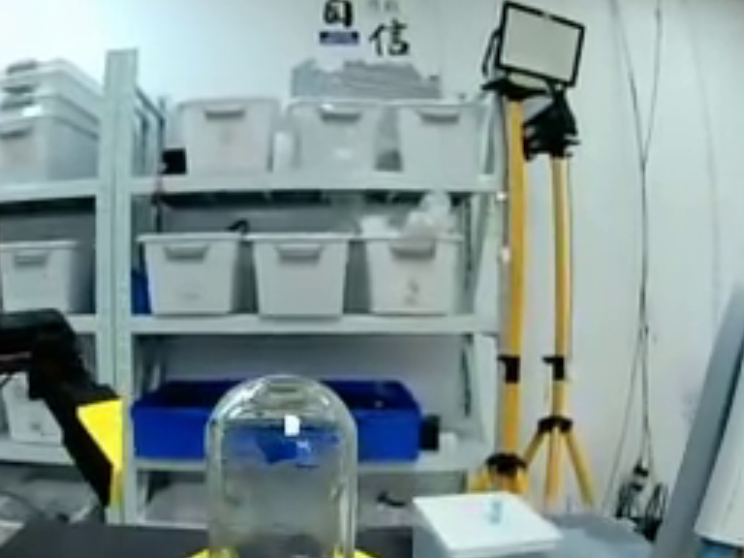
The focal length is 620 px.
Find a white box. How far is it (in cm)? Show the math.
Pixel: (193, 268)
Edge pixels: (149, 274), (236, 274)
Apparent size = 236 - 149 = 87 px
Actual size: about 25.4 cm
Distance = focal length * actual size / apparent size = 620 * 25.4 / 87 = 181.0 cm
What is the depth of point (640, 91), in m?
2.23
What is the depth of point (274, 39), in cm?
225.9
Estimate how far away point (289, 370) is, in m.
2.35
